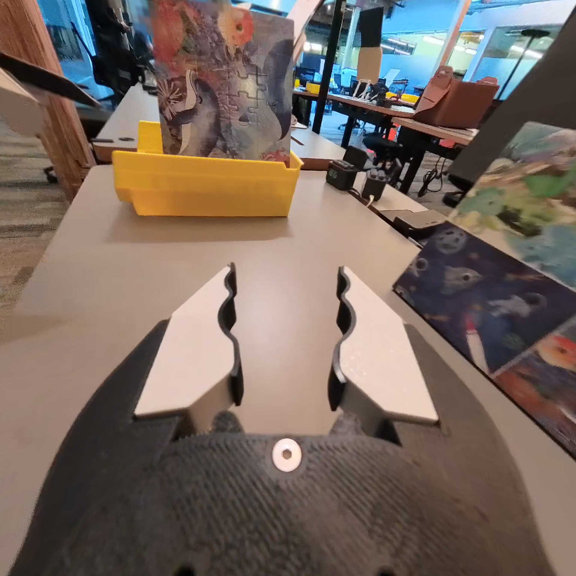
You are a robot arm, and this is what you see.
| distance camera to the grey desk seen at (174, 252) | 14 inches |
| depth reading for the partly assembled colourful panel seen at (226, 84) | 15 inches |
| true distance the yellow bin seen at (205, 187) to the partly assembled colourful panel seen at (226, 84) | 7 inches |
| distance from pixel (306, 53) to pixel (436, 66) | 106 inches |
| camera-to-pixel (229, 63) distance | 15 inches |
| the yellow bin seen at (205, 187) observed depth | 16 inches |
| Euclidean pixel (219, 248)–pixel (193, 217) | 4 inches |
